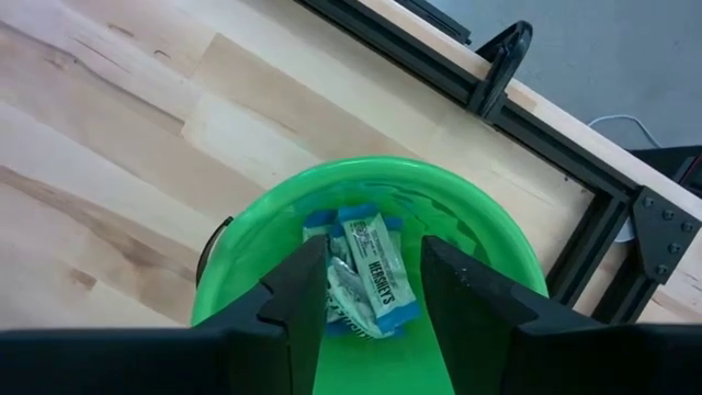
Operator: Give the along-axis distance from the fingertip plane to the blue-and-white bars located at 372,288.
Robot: 119 millimetres
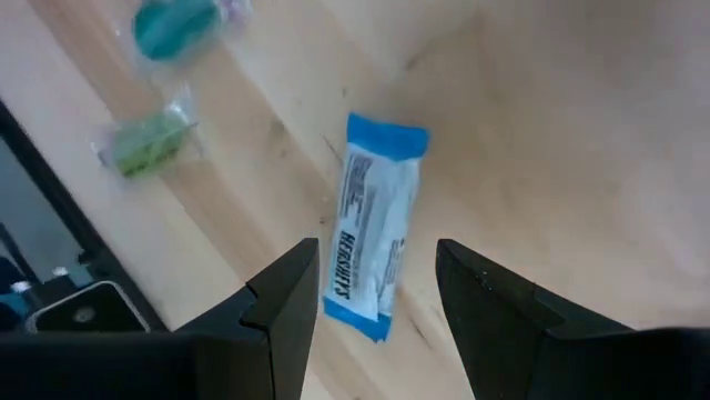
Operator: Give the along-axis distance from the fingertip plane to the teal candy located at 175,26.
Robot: 82 millimetres
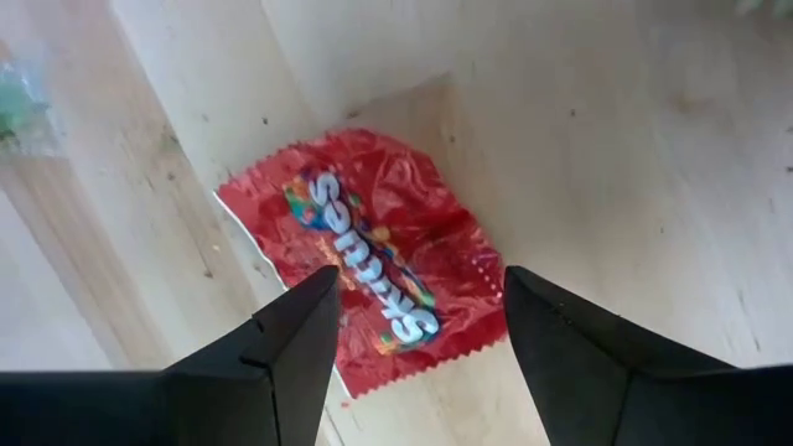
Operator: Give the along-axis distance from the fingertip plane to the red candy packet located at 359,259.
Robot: 12 millimetres
